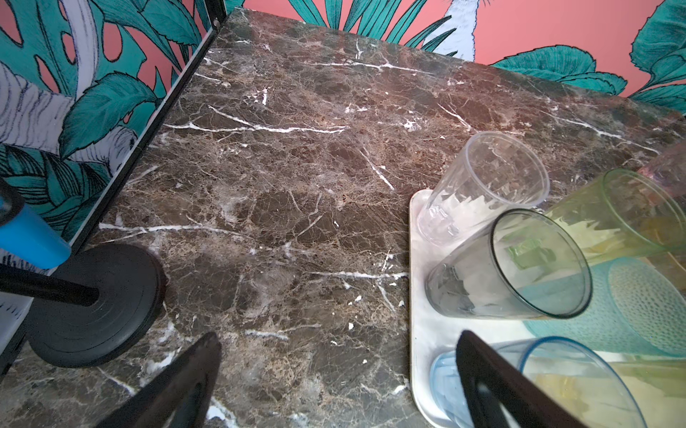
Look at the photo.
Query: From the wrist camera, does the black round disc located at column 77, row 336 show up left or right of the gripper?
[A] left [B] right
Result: [A] left
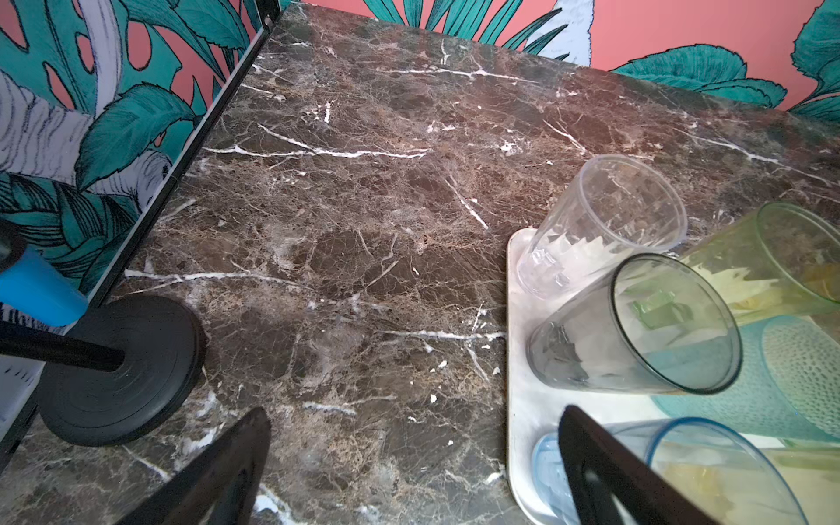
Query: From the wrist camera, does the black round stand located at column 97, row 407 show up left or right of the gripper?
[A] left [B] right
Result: [A] left
